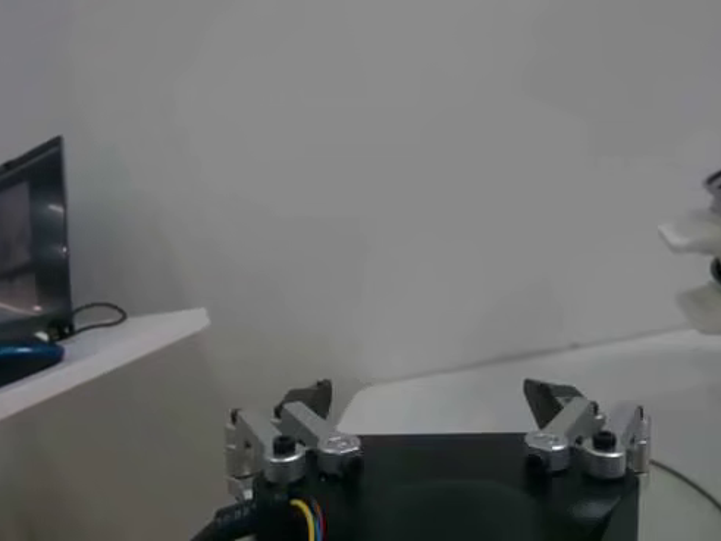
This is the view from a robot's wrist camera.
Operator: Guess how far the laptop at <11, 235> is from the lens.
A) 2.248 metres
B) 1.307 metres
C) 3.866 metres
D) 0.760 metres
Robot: D)
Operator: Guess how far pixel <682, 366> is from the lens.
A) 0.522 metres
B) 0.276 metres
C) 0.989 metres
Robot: A)
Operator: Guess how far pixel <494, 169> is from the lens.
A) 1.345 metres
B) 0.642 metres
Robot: B)
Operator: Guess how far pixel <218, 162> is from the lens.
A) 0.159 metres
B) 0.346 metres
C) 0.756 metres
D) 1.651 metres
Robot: C)
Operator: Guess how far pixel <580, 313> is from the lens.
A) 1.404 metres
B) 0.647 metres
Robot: B)
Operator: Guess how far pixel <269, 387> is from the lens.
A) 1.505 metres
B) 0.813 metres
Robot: B)
